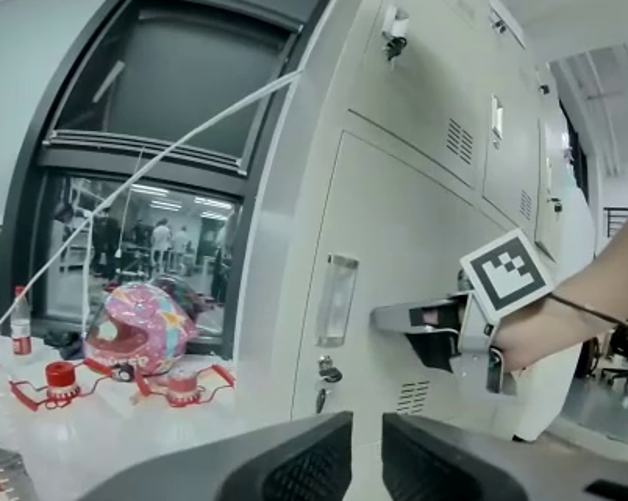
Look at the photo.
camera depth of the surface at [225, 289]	91.7cm
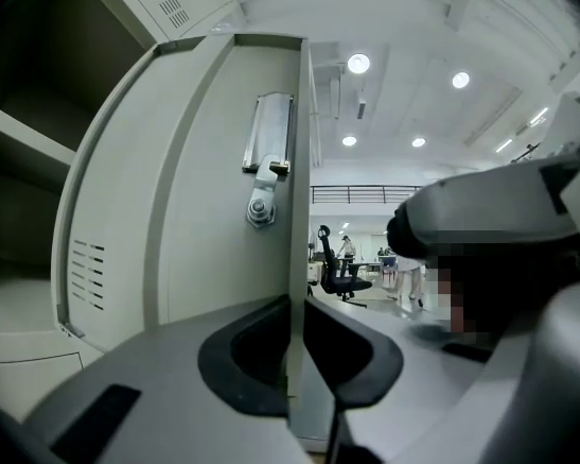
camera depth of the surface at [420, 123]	381.7cm
